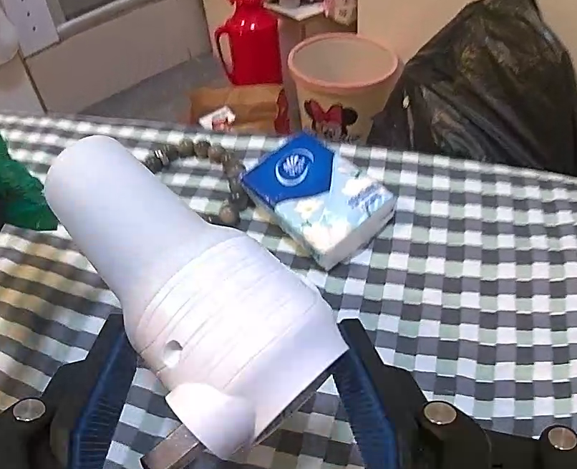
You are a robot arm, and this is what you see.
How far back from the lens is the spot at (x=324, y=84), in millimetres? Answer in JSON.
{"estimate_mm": 835}
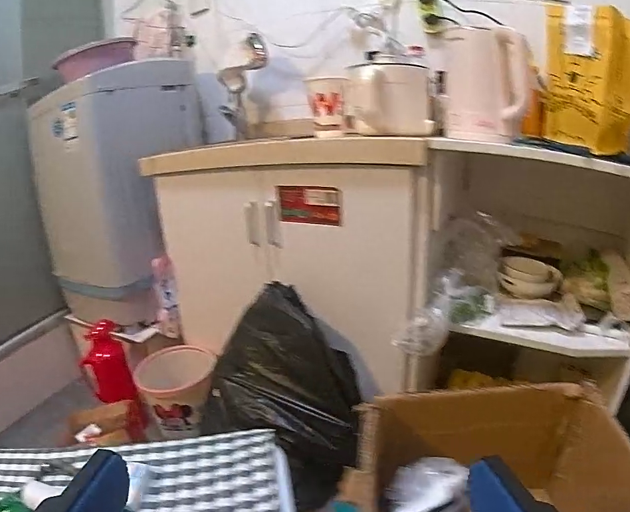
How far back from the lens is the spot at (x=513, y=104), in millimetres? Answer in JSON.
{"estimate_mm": 689}
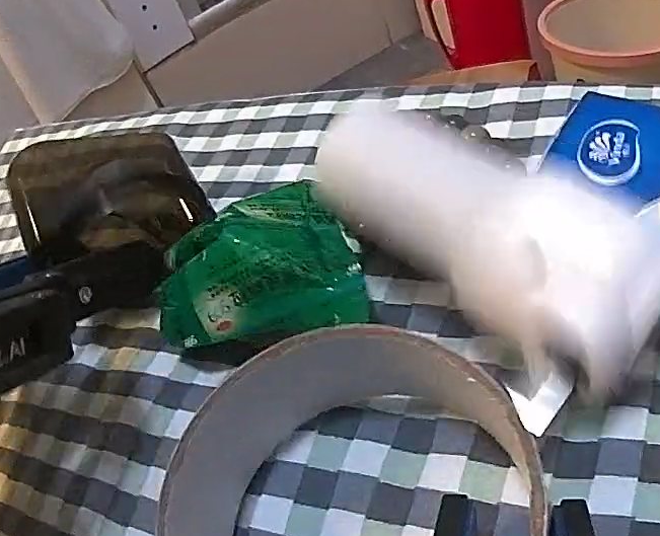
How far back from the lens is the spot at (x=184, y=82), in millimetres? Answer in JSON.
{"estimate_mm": 1233}
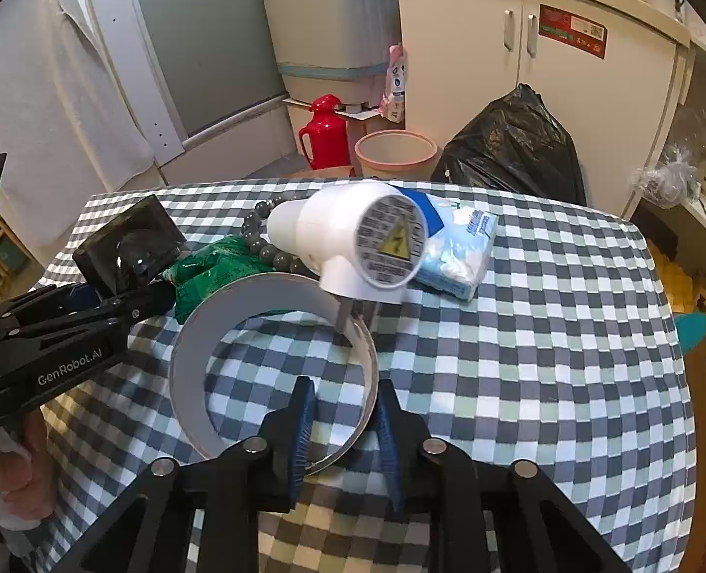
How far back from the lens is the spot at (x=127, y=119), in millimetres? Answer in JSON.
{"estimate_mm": 712}
